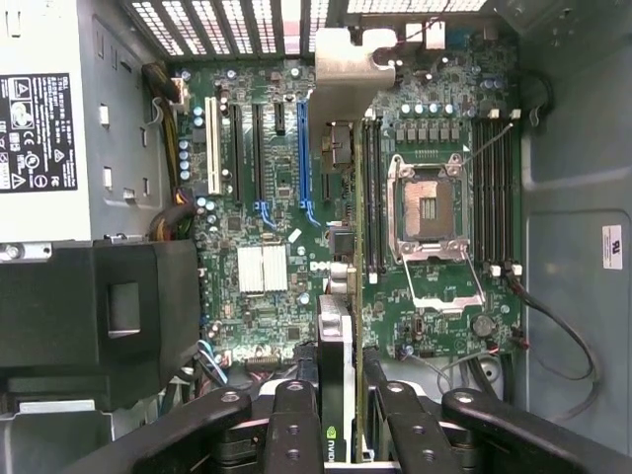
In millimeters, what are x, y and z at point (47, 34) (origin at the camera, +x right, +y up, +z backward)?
(-146, 114, -210)

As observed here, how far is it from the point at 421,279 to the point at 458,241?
0.166 feet

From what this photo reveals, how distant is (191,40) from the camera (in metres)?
0.32

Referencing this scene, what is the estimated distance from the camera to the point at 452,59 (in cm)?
36.3

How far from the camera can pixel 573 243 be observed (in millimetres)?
305

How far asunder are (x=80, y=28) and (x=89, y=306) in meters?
0.16

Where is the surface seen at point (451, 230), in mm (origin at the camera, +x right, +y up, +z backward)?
(129, 11, -367)

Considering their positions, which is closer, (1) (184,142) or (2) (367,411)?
(2) (367,411)

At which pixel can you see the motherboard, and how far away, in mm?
(248, 327), 366 mm

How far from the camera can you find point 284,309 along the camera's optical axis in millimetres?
366

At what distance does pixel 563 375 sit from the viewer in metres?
0.31

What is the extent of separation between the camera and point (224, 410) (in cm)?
9.3

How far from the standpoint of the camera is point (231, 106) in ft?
1.15

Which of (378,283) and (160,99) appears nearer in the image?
(160,99)

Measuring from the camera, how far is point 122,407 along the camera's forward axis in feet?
0.79

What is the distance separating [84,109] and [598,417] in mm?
401

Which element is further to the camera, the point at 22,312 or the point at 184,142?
the point at 184,142

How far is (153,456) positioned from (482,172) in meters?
0.36
